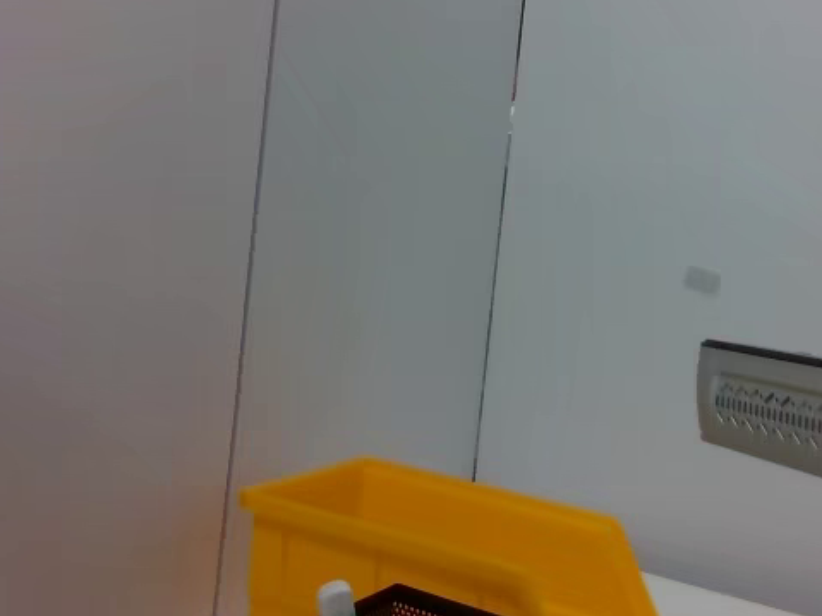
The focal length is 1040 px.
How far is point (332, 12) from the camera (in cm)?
73.6
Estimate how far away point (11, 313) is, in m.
0.52
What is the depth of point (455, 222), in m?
0.96
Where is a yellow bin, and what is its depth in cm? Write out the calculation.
Location: (553, 580)
Edge pixels: (251, 554), (632, 554)
Size in the image = 632 − 251 = 381 px
Actual size ≈ 22.5 cm
Depth = focal length × actual size / size in the image = 1040 × 22.5 / 381 = 61.4 cm
